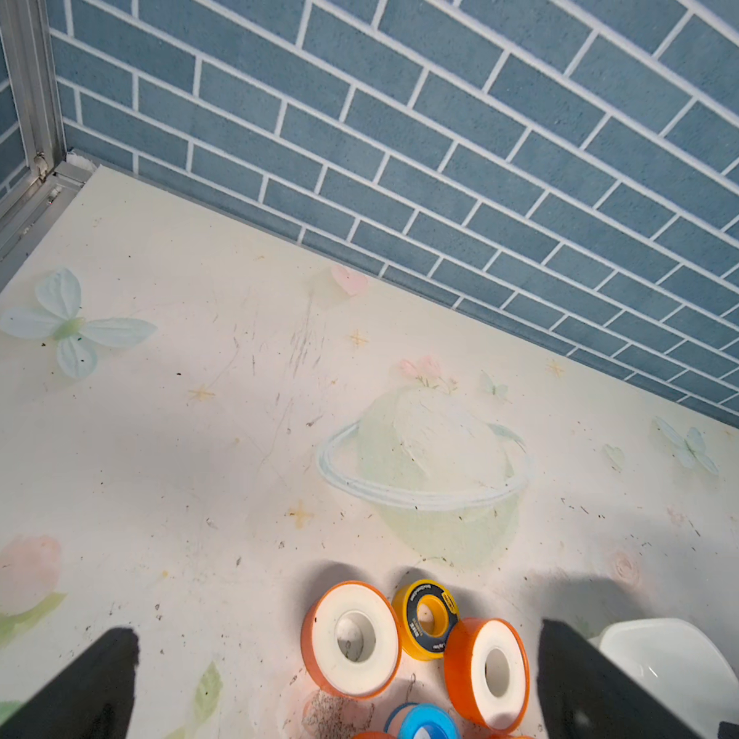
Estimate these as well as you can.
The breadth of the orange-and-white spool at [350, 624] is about 8 cm.
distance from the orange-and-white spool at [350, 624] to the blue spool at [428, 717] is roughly 8 cm
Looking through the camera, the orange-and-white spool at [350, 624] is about 33 cm away.
